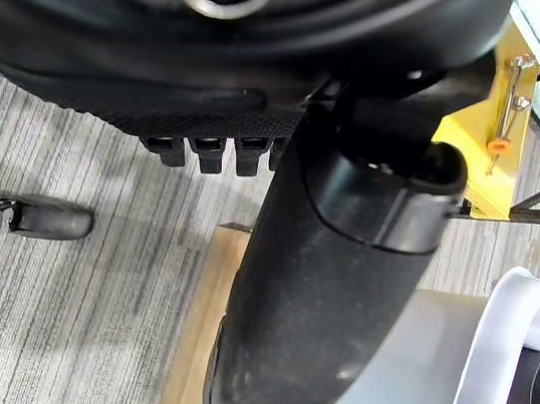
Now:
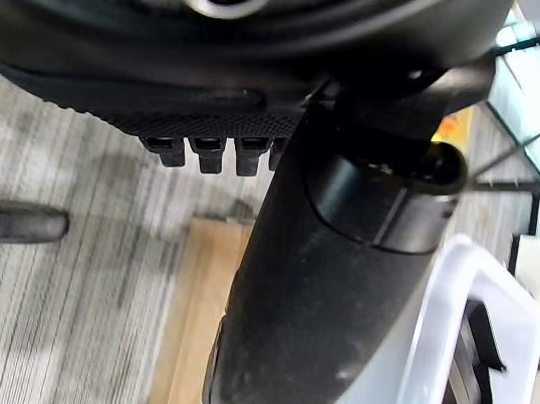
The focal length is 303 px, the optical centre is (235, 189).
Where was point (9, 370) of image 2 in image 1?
[21, 366]
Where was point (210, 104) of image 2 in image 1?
on the gripper
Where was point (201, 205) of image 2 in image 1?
[226, 213]
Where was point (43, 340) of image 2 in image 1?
[58, 338]
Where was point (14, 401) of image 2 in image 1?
[23, 398]
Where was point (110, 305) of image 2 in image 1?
[127, 309]
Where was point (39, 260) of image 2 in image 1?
[62, 256]
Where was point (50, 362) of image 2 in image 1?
[62, 362]
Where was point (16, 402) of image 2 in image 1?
[25, 400]
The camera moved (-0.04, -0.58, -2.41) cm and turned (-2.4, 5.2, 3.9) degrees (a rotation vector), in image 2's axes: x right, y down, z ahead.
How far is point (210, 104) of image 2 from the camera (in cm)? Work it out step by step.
In image 1: it moves with the camera, so can't triangulate
Depth ≈ 6.9 cm
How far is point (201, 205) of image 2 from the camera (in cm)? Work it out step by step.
In image 1: (226, 213)
Lens distortion: small
Without the rotation = (226, 213) rotated by (2.4, -5.2, -3.9) degrees = (200, 202)
Shift in y = 202 − 205 = -3 px, too small to triangulate
Depth ≈ 66.4 cm
